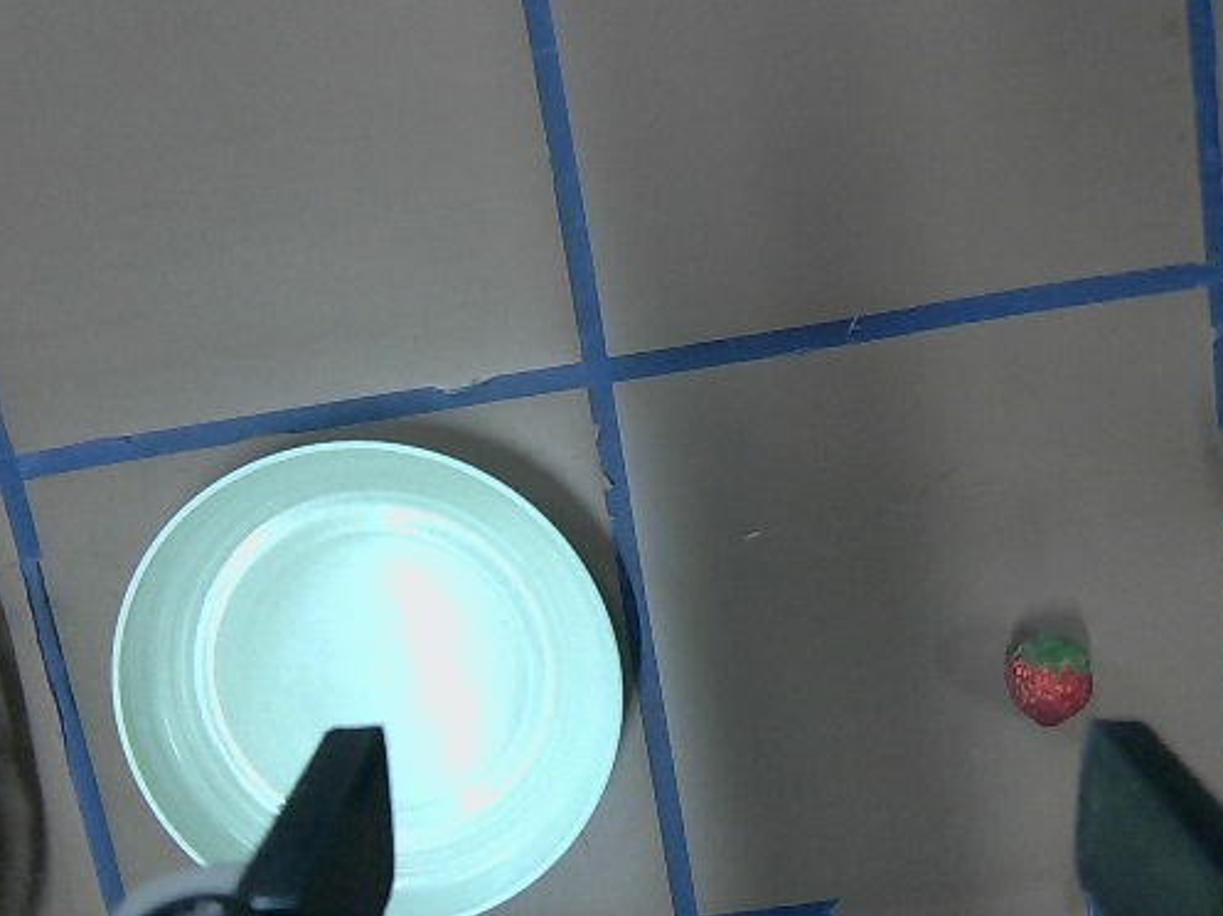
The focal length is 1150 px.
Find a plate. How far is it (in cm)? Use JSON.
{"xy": [348, 582], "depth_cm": 45.7}
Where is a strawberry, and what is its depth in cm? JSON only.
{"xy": [1049, 668], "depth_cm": 43.8}
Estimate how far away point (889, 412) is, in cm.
44.6
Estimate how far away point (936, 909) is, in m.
0.484
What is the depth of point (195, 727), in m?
0.464
